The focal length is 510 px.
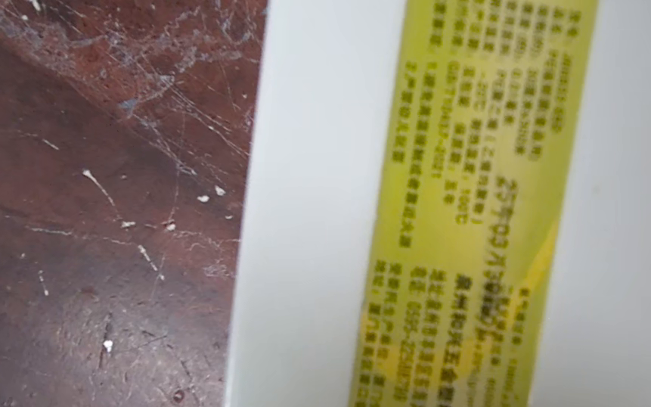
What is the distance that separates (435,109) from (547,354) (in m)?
0.04

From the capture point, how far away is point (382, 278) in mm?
80

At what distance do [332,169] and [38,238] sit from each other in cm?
15.2

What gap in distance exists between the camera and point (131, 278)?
191 millimetres

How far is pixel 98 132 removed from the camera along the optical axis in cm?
19.2

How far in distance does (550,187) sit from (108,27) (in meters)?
0.16

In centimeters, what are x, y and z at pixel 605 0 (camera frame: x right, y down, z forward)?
(4.4, -3.0, 7.6)

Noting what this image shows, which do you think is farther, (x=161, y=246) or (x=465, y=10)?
(x=161, y=246)

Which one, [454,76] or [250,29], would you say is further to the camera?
[250,29]

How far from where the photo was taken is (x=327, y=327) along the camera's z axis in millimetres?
81

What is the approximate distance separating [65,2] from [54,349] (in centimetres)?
11.1

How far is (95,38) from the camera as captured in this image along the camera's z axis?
0.627ft

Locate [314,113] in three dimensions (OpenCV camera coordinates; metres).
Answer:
(-0.001, -0.013, 0.082)

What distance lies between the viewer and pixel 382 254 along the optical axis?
0.08 m

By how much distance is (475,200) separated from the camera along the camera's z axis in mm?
78

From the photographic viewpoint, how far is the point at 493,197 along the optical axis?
0.256 ft

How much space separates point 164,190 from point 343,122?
12.1cm

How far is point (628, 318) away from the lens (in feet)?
0.25

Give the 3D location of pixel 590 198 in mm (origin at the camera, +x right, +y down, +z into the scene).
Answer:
(43, -1, 76)

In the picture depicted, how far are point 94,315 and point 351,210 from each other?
144 mm
